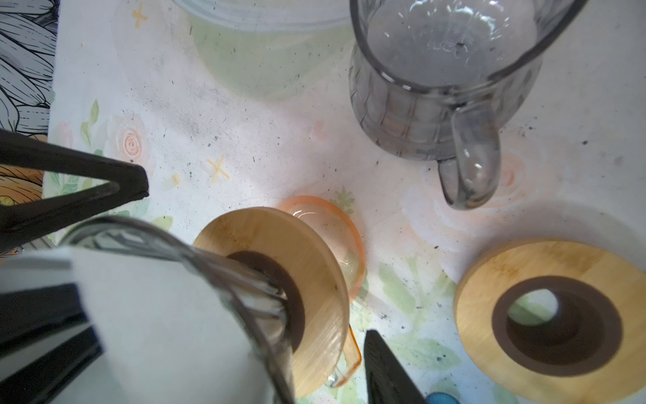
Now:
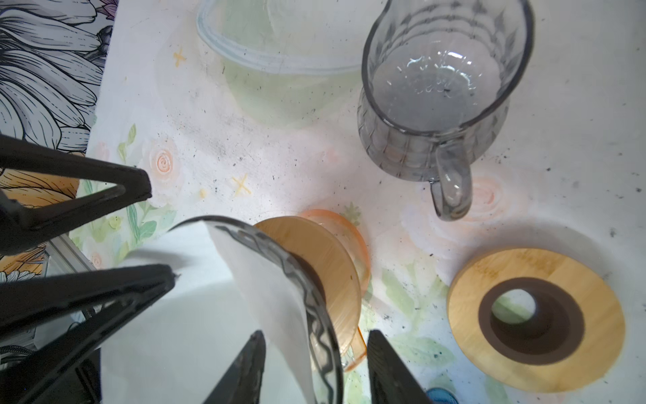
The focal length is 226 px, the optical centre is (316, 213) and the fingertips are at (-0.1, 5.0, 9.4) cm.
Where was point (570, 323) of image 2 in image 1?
[604, 330]
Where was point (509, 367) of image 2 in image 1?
[526, 377]
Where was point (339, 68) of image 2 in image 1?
[326, 21]
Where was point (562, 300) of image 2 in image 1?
[596, 303]
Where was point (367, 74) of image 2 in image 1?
[359, 16]
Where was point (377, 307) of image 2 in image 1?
[373, 305]
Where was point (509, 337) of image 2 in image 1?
[526, 343]
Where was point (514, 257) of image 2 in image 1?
[540, 251]
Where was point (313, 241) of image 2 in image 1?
[288, 240]
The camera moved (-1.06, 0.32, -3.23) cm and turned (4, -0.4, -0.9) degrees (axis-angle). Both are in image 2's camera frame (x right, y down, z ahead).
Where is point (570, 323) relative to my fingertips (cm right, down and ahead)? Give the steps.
Match in image 1: (604, 330)
Lens distortion: small
Corrected for the turn = (604, 330) rotated by (-4, 0.4, 0.9) degrees = (618, 357)
Disparity in x = 618 − 570 = 48 px
Pixels from centre = 618 − 316 = 302 px
Depth = (focal length × move right − pixels from centre × move ahead) ÷ disparity = (226 × (-1.06) − 302 × (-3.23)) ÷ 48 = (-239.56 − (-975.46)) ÷ 48 = 735.9 ÷ 48 = 15.3 cm
Right of the camera ≈ 17.2 cm
Down from the camera ≈ 6.9 cm
Offset = (right, down, depth) − fingertips = (17.2, 6.9, 15.3) − (-0.1, 5.0, 9.4) = (17.3, 1.9, 5.9) cm
Between the fingers? no
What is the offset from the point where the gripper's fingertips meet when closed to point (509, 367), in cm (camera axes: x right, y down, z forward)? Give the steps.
Match in image 1: (526, 377)
Lens distortion: small
Corrected for the turn = (526, 377) rotated by (-4, 0.4, 0.9) degrees = (538, 407)
Disparity in y = 407 − 367 = 40 px
Pixels from centre = 407 − 213 = 194 px
Depth = (focal length × move down − pixels from centre × move ahead) ÷ disparity = (226 × 0.32 − 194 × (-3.23)) ÷ 40 = (72.32 − (-626.62)) ÷ 40 = 698.94 ÷ 40 = 17.5 cm
Right of the camera ≈ 15.0 cm
Down from the camera ≈ 11.1 cm
Offset = (right, down, depth) − fingertips = (15.0, 11.1, 17.5) − (-0.1, 5.0, 9.4) = (15.1, 6.1, 8.1) cm
Between the fingers? no
